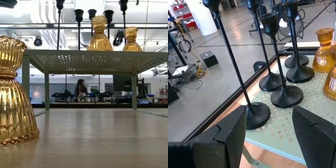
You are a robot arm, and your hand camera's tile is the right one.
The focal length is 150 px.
Euclidean distance to the black holders at (285, 95) from fingertips	0.20 m
